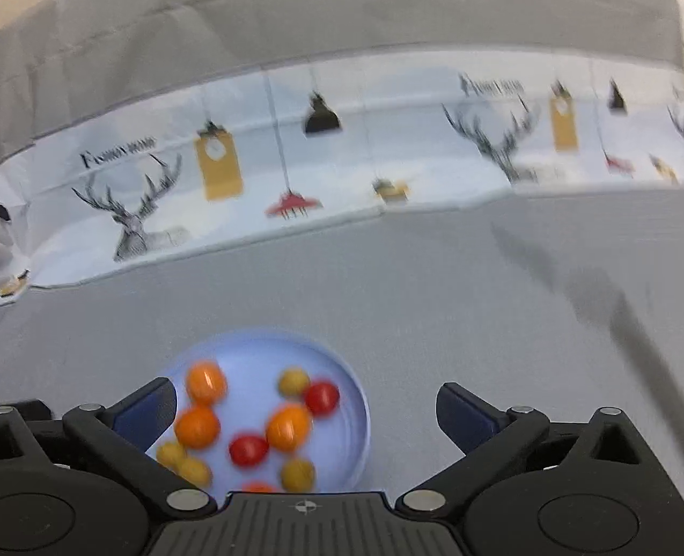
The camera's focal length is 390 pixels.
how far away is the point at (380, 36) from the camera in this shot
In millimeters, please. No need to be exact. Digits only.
536
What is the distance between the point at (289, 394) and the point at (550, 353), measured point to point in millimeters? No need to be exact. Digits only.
250
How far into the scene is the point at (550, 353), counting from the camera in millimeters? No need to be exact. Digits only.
349
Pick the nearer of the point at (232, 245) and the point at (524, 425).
point at (524, 425)
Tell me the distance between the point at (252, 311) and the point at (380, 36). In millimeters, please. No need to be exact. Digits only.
450
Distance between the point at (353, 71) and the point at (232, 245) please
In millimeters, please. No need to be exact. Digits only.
321
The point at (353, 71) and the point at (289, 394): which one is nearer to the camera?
point at (289, 394)
